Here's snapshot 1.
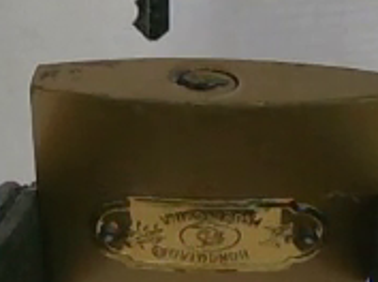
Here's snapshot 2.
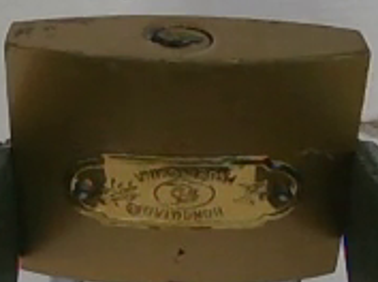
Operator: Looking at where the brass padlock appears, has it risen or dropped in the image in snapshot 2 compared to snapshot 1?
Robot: risen
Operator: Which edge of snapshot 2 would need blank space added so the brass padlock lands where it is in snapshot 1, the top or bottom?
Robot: top
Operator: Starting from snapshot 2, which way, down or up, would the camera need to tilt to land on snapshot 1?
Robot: up
